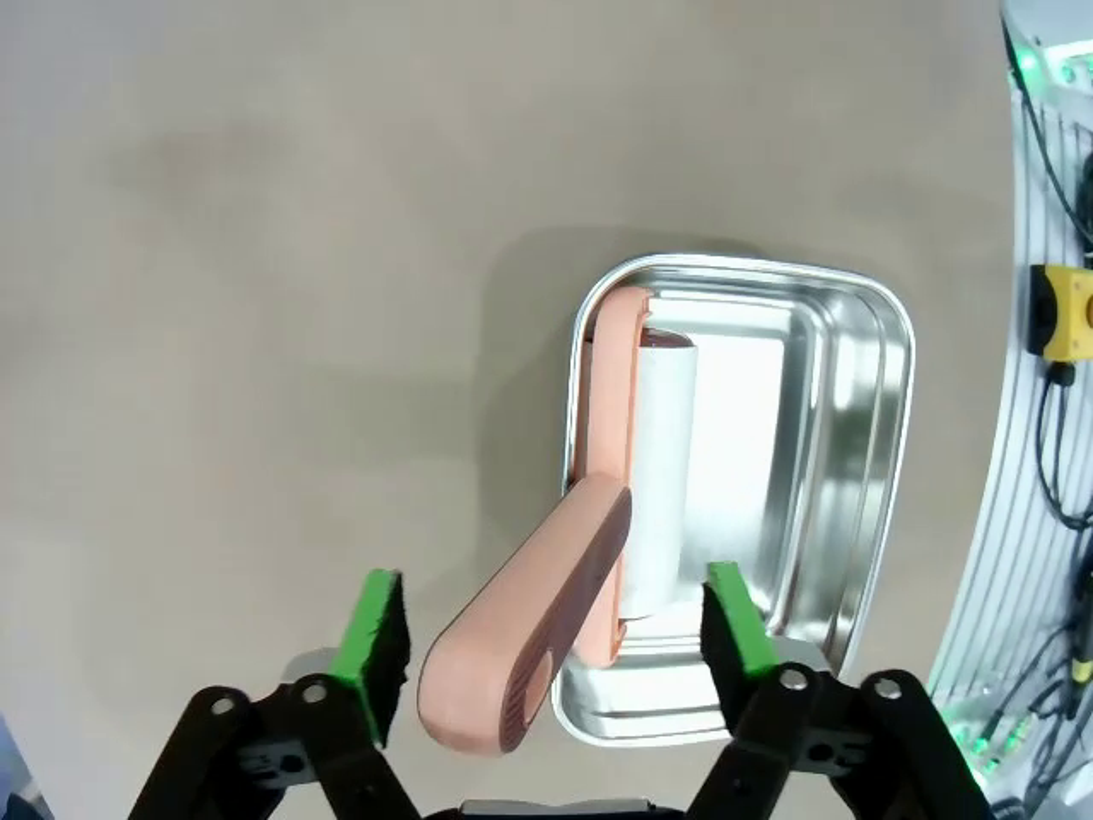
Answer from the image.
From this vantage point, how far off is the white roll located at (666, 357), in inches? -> approx. 7.7 in
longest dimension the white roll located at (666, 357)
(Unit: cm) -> approx. 10.1 cm
